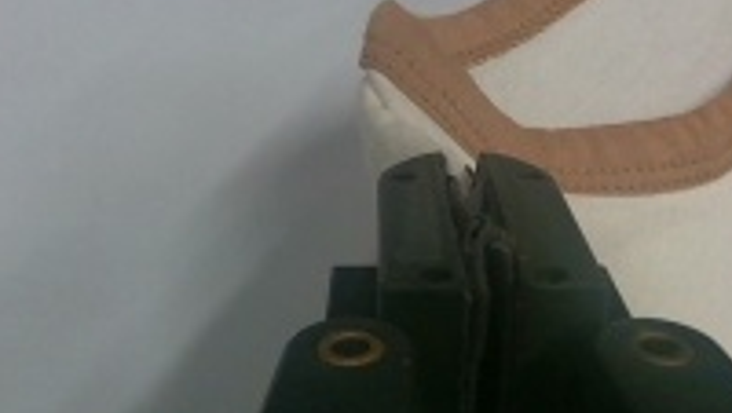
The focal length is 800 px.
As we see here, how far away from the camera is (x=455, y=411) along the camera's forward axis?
0.08 metres

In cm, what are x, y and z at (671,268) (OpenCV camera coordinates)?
(5.8, 1.2, 14.8)

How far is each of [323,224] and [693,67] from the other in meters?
0.09

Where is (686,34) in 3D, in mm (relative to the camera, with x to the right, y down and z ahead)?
(74, -40, 180)

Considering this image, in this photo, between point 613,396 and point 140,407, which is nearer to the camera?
point 613,396

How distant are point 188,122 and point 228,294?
0.04 m

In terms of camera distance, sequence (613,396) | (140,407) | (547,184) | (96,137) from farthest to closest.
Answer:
(96,137) → (140,407) → (547,184) → (613,396)

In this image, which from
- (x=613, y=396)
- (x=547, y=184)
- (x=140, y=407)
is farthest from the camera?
(x=140, y=407)

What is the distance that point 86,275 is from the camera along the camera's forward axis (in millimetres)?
145

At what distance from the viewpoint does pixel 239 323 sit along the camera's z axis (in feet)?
0.47

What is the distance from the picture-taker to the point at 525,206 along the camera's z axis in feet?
0.31

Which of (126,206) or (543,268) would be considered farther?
(126,206)

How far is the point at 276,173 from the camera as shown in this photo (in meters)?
0.16

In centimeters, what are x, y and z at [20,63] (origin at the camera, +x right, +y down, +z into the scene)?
(-7.3, -3.0, 16.7)

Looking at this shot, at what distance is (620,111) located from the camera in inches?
6.67

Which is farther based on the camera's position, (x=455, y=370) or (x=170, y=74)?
(x=170, y=74)

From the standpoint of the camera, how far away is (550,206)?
3.78 inches

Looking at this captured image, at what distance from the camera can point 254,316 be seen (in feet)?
0.47

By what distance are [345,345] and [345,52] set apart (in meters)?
0.11

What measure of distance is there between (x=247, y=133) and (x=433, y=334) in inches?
3.59

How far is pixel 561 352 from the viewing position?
0.255 feet
